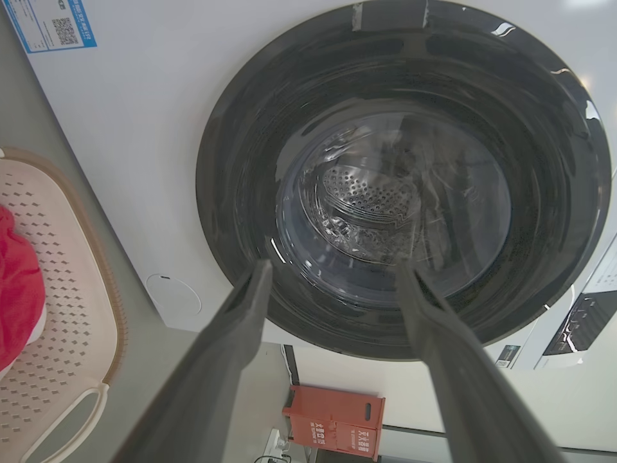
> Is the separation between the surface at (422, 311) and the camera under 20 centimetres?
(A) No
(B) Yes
(B) Yes
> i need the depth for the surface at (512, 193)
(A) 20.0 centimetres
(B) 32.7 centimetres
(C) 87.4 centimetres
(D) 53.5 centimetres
(B) 32.7 centimetres
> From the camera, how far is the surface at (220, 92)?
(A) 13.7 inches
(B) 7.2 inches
(A) 13.7 inches
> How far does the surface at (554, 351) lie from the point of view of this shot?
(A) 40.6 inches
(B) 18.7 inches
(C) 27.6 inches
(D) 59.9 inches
(B) 18.7 inches
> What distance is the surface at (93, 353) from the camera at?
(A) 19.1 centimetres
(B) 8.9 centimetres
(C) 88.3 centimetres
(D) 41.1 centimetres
(D) 41.1 centimetres
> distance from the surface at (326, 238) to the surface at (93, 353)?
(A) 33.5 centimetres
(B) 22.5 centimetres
(A) 33.5 centimetres
